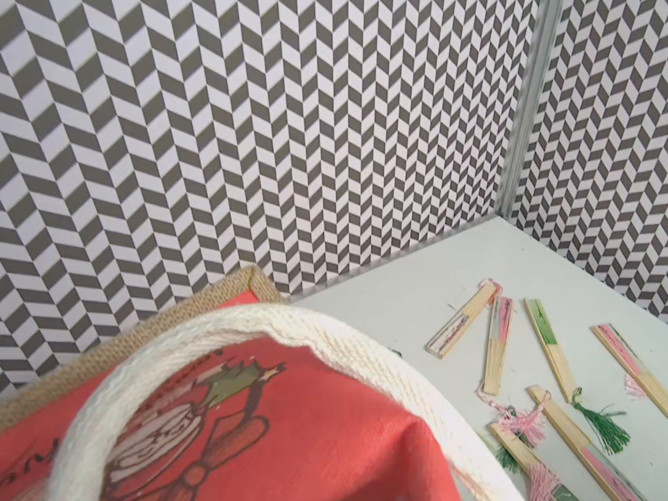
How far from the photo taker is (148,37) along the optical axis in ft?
1.64

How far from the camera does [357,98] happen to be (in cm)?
66.8

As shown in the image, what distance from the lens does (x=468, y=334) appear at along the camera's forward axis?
2.227ft

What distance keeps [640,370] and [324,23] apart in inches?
26.23

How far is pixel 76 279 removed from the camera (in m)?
0.58

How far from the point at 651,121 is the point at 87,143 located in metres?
0.83

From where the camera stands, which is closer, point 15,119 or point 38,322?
point 15,119

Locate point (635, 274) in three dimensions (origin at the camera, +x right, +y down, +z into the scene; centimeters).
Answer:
(60.4, 4.5, 77.6)

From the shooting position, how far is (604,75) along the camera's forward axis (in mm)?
730

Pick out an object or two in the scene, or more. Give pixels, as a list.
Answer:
- white rope handle (213, 343)

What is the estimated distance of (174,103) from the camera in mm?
541

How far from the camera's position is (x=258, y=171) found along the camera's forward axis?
25.17 inches

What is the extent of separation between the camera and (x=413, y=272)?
0.80 meters

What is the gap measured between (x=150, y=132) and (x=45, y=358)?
30.8cm

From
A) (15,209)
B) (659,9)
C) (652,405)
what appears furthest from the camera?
(659,9)

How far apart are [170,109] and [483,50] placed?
0.54m

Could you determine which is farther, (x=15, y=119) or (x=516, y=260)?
(x=516, y=260)

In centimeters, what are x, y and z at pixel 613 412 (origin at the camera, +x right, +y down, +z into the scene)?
(40.4, 21.8, 55.4)
